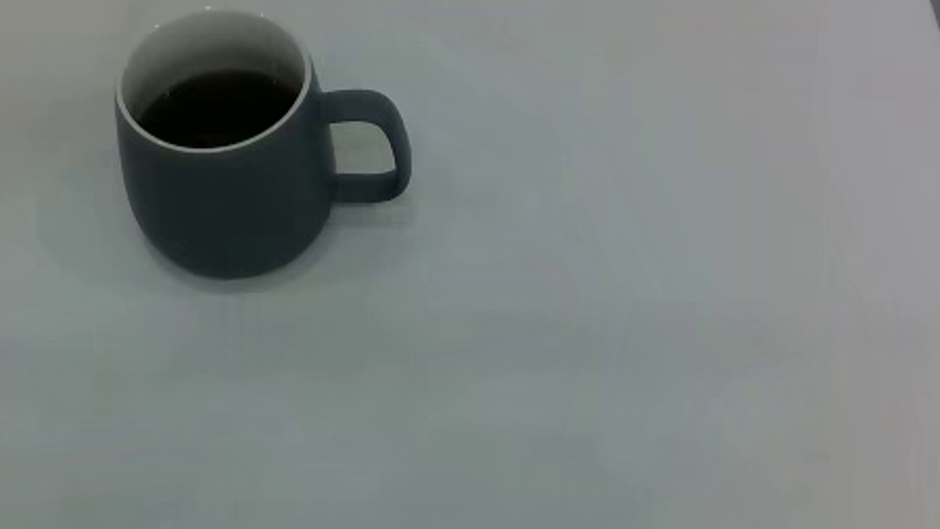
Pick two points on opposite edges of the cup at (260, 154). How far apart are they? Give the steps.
Real size: about 11.3 cm
Edge pixels: (177, 19), (313, 240)
Apparent size = sqrt((313 - 177)^2 + (240 - 19)^2) = 259 px
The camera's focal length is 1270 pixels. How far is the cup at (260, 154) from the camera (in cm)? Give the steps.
Depth = focal length * real size / apparent size = 1270 * 11.3 / 259 = 55.4 cm
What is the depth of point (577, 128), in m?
0.603
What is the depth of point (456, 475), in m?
0.517
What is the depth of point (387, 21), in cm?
64.6
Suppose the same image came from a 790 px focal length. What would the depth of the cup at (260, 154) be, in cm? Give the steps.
Depth = focal length * real size / apparent size = 790 * 11.3 / 259 = 34.5 cm
